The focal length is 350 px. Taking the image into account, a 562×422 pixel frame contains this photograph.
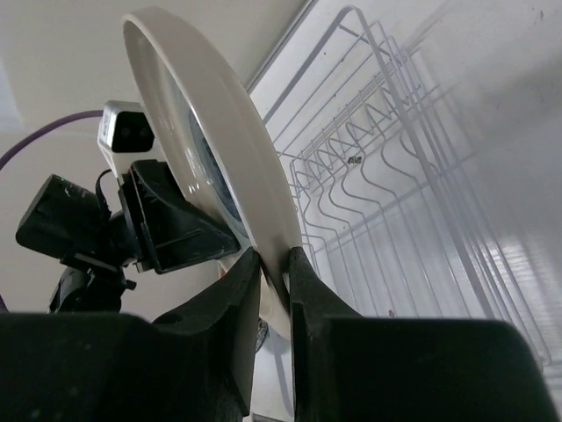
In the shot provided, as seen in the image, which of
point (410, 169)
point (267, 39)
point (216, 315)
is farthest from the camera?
point (267, 39)

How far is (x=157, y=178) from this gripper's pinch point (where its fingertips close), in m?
0.183

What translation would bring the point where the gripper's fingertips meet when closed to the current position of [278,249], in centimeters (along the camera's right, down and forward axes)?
(0.2, -0.3, -1.2)

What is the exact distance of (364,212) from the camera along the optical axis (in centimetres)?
49.2

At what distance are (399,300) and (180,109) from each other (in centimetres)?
34.5

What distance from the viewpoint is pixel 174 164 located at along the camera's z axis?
26.5cm

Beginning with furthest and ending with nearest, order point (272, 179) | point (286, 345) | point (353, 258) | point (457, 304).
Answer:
point (286, 345)
point (353, 258)
point (457, 304)
point (272, 179)

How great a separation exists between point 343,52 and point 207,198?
390mm

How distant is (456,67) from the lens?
0.380 m

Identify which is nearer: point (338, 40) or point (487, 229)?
point (487, 229)

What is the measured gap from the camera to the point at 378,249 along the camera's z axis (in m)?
0.468

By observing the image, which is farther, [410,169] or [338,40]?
[338,40]

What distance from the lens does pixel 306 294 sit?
0.091m

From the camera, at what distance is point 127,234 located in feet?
1.083

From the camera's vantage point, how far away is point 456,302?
1.217 feet

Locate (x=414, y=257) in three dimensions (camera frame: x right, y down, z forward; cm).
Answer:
(15.3, 5.9, 41.8)

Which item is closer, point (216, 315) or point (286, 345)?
point (216, 315)

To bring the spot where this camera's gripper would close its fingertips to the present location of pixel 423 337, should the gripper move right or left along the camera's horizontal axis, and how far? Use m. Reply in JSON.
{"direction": "right", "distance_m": 0.019}

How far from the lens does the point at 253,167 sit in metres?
0.130

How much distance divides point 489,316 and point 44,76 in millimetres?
887

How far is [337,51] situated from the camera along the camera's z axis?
55.4 centimetres

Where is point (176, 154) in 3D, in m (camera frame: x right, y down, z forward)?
(-0.086, -0.041, 0.262)

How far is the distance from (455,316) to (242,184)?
338mm

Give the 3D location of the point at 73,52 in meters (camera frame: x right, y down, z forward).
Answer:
(-0.421, -0.305, 0.666)

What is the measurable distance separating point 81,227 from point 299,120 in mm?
423

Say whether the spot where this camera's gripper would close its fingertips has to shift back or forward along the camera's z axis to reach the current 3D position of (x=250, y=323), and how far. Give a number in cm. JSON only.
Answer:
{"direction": "back", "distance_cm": 4.5}

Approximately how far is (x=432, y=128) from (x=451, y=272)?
0.164 metres
